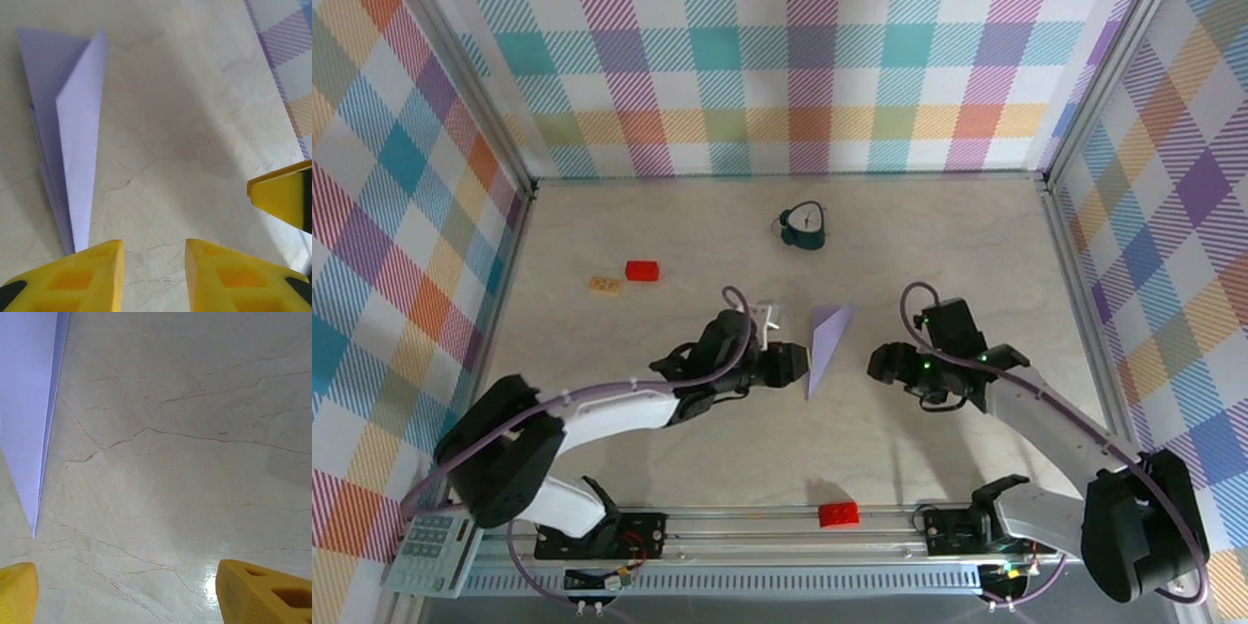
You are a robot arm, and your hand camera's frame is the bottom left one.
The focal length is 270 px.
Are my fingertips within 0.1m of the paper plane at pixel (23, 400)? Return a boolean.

False

